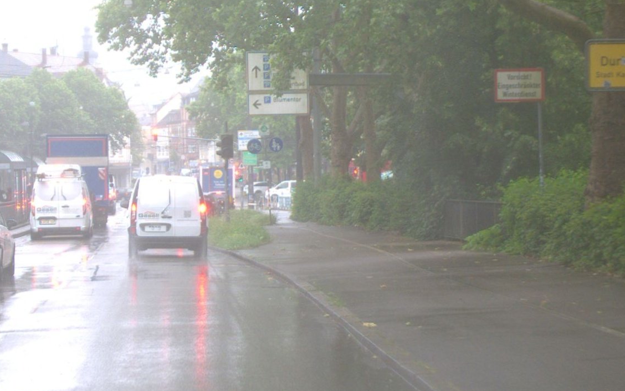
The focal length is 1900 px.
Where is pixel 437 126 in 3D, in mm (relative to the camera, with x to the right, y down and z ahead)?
(2949, -1618, 44816)

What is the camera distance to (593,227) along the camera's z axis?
3021 cm

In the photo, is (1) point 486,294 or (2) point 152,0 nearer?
(1) point 486,294

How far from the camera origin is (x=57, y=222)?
202 feet

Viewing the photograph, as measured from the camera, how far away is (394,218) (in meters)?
53.6

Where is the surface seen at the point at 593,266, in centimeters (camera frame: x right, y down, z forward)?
(442, 111, 3013)

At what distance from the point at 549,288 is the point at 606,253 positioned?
456cm

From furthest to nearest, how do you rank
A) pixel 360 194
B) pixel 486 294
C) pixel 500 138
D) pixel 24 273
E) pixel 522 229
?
pixel 360 194 → pixel 500 138 → pixel 522 229 → pixel 24 273 → pixel 486 294

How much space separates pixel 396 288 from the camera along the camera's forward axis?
2679cm

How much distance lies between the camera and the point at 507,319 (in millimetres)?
20327

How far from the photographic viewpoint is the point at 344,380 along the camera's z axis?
186ft

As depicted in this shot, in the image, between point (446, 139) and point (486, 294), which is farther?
point (446, 139)

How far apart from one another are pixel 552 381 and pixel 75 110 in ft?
213

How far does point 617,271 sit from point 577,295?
3996mm

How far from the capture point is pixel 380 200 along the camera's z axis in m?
60.7

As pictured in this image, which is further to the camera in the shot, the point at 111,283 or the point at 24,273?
the point at 111,283

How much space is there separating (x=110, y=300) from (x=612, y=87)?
5453 cm

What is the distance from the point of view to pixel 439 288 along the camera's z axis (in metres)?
25.3

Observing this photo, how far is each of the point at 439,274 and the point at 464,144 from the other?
64.5 ft

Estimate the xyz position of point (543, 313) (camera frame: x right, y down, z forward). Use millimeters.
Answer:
(2551, 1298, 21133)

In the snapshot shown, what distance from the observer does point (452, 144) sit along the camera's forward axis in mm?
45361

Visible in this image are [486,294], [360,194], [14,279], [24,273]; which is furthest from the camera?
[360,194]

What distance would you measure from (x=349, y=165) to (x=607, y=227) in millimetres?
45207
